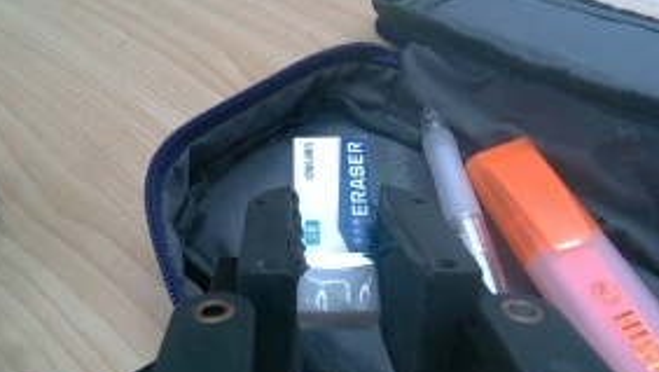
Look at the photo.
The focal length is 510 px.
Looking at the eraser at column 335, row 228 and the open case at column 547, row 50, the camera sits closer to the eraser.
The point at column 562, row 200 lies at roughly 6.3 inches from the camera.
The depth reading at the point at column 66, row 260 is 7.3 inches.
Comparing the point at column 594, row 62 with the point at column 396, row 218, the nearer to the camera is the point at column 396, row 218.
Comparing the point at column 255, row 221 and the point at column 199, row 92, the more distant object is the point at column 199, row 92.
